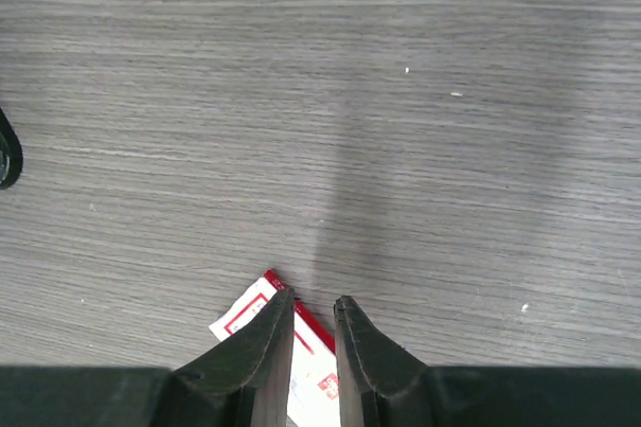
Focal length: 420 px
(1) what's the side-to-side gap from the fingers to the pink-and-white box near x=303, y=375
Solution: I'd say 0.5 centimeters left.
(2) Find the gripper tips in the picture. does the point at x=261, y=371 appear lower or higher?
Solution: The point at x=261, y=371 is lower in the picture.
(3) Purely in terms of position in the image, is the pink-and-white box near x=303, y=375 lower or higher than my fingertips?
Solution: The pink-and-white box near x=303, y=375 is lower in the image.
